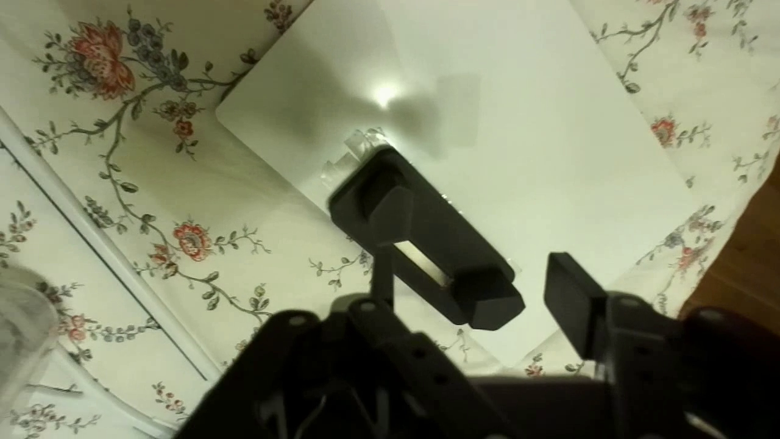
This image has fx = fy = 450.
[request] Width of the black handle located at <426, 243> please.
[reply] 6.2 centimeters
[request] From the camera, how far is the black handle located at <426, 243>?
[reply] 31.6 centimeters
